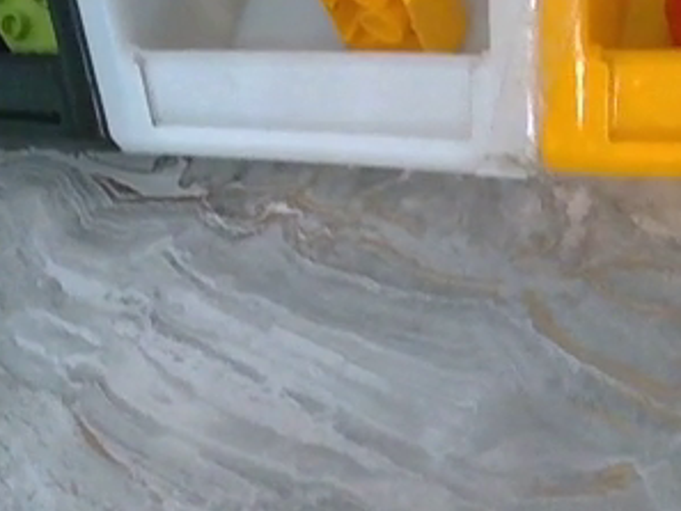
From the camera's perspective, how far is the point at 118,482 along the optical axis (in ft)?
0.821

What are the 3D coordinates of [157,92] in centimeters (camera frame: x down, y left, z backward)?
(-4.4, 5.0, -24.3)

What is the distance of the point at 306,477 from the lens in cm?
23.2

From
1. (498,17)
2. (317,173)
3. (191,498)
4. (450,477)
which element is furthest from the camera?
(317,173)

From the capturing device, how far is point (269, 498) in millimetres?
234

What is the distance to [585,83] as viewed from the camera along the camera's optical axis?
19.5 centimetres

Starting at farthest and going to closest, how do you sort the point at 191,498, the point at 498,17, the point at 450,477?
the point at 191,498 > the point at 450,477 > the point at 498,17

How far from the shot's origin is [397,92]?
217mm

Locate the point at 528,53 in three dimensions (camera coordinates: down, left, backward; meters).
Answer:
(-0.044, -0.041, -0.197)

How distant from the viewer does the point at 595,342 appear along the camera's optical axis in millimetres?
221

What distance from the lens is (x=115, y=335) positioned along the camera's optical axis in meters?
0.269

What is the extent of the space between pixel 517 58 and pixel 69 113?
0.130 metres

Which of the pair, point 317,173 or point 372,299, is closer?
point 372,299

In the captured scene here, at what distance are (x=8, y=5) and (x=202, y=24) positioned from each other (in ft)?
0.252

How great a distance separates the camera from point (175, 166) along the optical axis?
28.5 cm

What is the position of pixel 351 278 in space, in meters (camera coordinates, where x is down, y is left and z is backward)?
(0.006, -0.003, -0.249)

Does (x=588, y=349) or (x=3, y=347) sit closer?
(x=588, y=349)

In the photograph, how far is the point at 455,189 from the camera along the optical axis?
0.249 metres

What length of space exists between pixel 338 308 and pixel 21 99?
4.50 inches

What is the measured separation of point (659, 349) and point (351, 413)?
7.8 centimetres

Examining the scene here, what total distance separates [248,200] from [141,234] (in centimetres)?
3.7

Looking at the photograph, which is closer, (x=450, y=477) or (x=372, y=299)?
(x=450, y=477)
